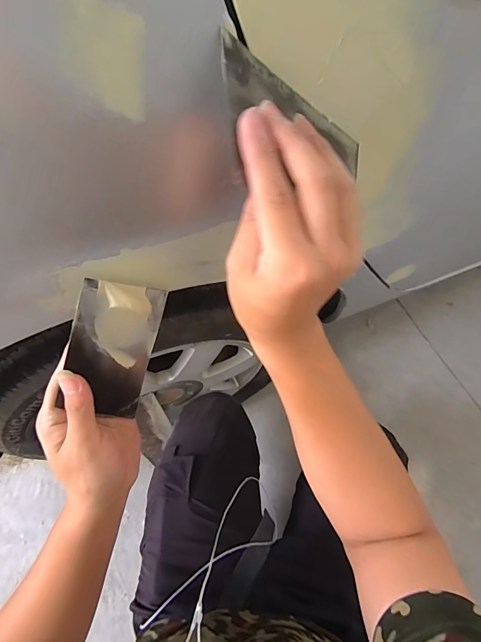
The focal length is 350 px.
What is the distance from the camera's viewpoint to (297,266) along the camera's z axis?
0.639 feet

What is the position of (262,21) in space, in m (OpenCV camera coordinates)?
(0.012, -0.160, 0.186)

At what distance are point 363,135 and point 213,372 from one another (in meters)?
0.48

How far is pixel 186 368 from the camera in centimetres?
59.8

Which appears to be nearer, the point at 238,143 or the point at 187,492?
the point at 238,143

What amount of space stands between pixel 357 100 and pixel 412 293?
977 millimetres

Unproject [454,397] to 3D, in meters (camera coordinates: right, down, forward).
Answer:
(0.558, 0.199, 0.908)

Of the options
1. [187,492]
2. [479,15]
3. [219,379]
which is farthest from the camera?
[219,379]

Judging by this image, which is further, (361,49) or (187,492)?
(187,492)

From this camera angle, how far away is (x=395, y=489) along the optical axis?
0.31 meters

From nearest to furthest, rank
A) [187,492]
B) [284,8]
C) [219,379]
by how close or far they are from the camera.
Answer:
[284,8]
[187,492]
[219,379]

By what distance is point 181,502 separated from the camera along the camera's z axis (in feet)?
1.84

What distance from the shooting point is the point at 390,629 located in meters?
0.25

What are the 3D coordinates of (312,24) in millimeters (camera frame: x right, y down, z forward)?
(41, -166, 195)

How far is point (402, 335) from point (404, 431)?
276mm

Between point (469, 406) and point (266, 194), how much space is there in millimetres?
959

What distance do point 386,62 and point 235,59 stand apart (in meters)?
0.11

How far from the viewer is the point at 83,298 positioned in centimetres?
26.3

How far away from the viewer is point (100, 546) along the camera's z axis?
322 mm

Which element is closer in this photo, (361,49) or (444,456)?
(361,49)

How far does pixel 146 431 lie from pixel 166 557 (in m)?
0.25

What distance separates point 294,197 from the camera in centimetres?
19.5

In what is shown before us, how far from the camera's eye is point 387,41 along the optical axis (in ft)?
0.72
